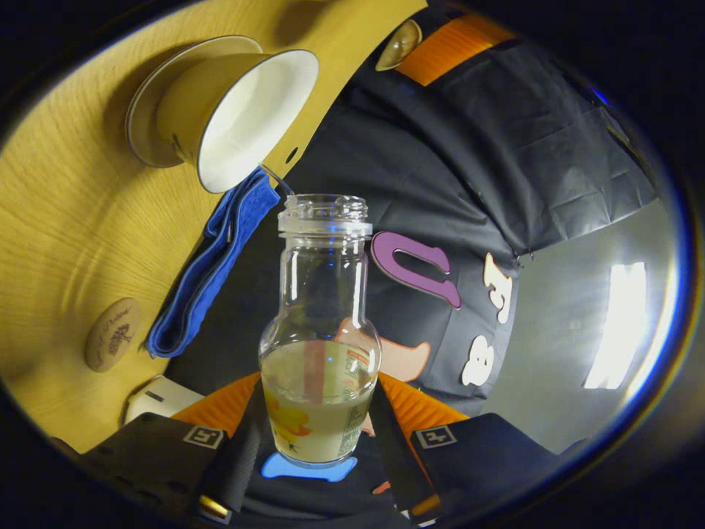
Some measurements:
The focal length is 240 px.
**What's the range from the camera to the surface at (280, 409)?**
Looks like 84 mm.

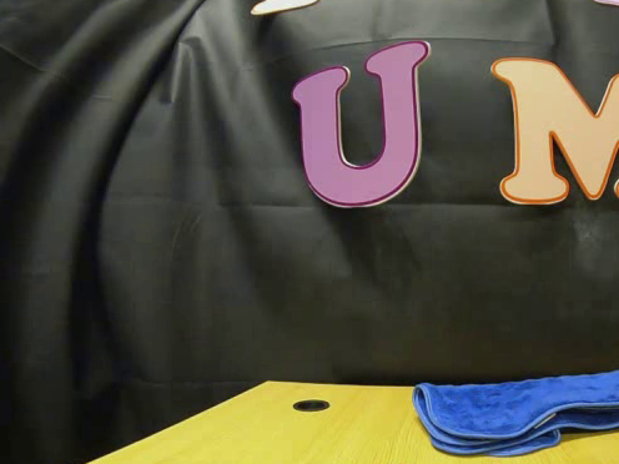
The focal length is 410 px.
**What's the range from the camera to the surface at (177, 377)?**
Looks like 728 mm.

